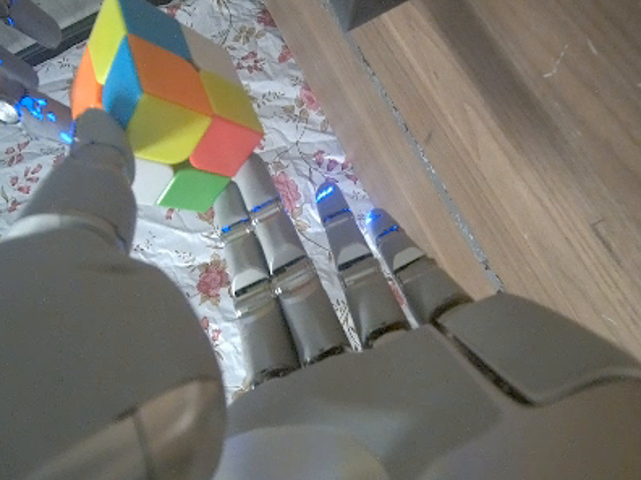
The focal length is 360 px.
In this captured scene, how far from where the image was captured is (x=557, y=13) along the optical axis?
6.25 inches

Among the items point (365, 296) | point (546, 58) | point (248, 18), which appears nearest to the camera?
point (365, 296)

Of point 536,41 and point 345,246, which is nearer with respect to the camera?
point 345,246

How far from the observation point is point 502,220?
261mm

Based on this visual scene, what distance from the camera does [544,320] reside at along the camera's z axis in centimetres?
6.9

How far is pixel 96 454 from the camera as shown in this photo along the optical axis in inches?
1.42

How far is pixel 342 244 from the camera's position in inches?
5.65

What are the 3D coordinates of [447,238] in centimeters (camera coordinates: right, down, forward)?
(12.9, 0.0, 36.9)

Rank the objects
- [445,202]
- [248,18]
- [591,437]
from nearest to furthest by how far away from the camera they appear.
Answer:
1. [591,437]
2. [445,202]
3. [248,18]

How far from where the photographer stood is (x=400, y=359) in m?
0.07

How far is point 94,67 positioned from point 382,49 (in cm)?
25.8

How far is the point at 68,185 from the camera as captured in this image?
0.07 meters

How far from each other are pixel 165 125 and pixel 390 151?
0.33 meters

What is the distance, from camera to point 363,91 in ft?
1.39

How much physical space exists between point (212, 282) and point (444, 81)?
18.28 inches

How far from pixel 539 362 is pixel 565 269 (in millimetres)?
191

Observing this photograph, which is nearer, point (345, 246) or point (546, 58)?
point (345, 246)

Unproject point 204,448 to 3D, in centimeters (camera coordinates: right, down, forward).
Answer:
(-1.4, 2.4, 4.3)

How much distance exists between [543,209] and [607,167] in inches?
2.10

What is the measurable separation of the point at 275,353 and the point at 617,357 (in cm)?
8.2

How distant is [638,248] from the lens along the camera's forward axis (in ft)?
0.54

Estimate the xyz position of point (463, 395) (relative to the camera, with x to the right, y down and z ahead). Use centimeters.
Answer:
(2.4, 2.4, 5.9)

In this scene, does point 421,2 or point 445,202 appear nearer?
point 421,2
